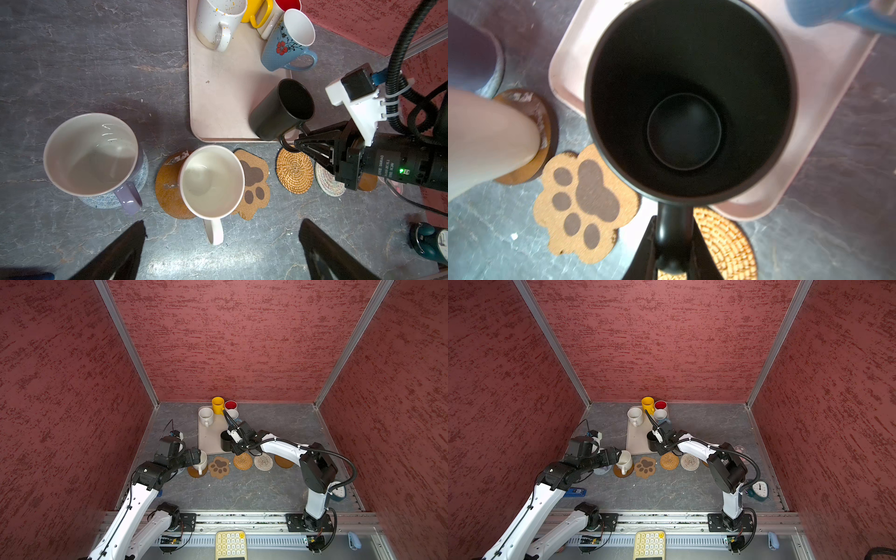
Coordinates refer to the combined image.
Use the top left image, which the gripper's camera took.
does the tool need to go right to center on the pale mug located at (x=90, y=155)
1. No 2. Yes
1
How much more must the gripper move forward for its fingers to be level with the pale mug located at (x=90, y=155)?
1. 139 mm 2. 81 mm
1
